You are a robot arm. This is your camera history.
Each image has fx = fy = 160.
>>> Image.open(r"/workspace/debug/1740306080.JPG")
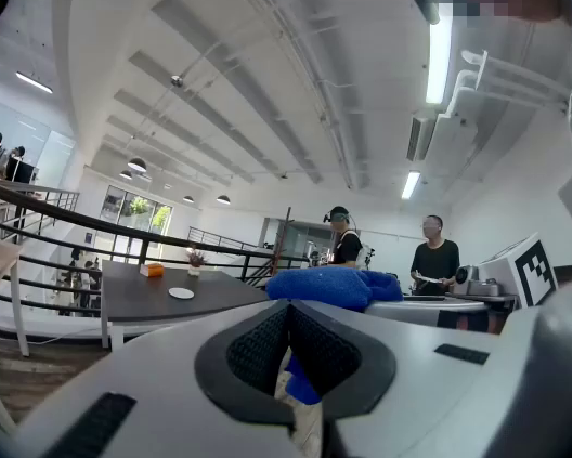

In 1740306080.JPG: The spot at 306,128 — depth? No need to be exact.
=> roughly 3.0 m
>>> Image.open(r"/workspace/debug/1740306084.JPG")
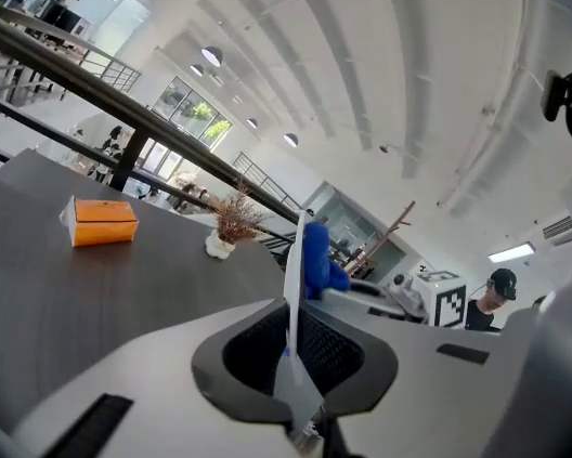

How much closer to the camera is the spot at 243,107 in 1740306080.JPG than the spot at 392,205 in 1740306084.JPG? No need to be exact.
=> 1.0 m
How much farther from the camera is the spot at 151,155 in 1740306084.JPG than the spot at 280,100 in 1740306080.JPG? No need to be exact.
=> 2.7 m
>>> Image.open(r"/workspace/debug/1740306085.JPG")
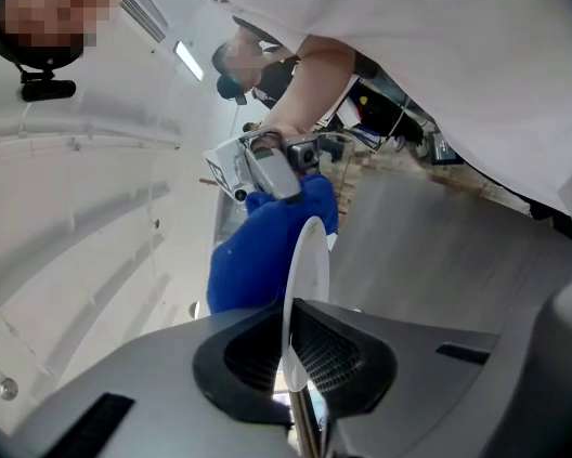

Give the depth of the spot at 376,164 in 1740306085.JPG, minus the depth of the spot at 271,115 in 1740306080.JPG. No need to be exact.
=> -1.1 m
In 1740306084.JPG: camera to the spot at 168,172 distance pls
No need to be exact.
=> roughly 5.8 m
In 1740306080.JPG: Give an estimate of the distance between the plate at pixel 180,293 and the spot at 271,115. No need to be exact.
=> roughly 3.3 m
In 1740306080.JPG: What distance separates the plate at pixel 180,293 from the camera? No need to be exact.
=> roughly 0.9 m
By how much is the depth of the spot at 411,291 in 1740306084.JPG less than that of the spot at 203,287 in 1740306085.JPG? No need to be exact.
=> 4.9 m
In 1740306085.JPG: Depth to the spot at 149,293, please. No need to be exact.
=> roughly 3.5 m
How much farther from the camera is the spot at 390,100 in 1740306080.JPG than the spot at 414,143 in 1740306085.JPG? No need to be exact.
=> 0.6 m
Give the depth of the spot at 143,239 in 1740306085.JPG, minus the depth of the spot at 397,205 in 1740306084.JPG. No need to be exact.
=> -0.6 m
